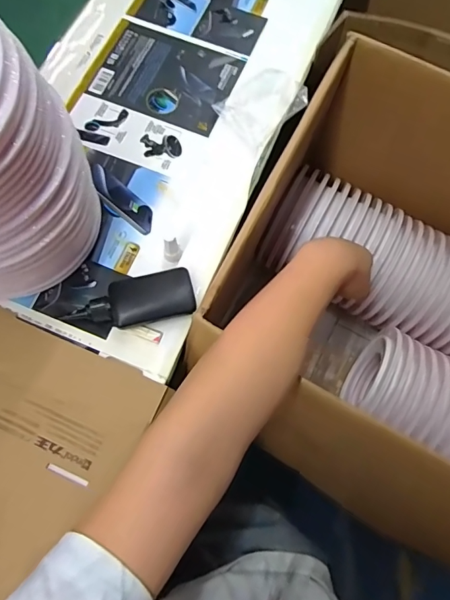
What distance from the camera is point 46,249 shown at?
0.40 metres

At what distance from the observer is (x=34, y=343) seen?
1.505ft

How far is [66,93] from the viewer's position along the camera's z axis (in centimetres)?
57.1

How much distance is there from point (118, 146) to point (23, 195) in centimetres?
24.5

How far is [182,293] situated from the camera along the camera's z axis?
480 mm

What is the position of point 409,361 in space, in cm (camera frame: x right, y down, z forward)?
(27.4, 9.2, 64.3)

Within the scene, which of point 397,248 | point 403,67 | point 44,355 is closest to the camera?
point 44,355

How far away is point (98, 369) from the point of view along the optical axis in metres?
0.46

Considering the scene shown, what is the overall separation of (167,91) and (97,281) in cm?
28.7

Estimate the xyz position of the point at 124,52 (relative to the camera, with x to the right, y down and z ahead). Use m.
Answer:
(-0.142, -0.349, 0.601)

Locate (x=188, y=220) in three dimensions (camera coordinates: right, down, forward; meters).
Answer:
(-0.045, -0.097, 0.519)

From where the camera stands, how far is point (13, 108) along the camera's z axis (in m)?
0.28

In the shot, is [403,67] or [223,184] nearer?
[223,184]

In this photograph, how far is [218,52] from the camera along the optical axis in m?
0.61

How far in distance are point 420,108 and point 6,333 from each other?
0.65m

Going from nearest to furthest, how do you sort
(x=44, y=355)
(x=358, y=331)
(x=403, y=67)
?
(x=44, y=355) < (x=403, y=67) < (x=358, y=331)

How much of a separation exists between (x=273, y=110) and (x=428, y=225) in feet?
1.16

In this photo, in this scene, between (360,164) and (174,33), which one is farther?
(360,164)

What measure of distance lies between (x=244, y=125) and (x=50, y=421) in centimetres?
42.8

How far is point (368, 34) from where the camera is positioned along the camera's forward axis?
0.59 meters

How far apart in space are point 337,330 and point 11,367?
0.60 meters

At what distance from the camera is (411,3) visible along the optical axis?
92.1 centimetres
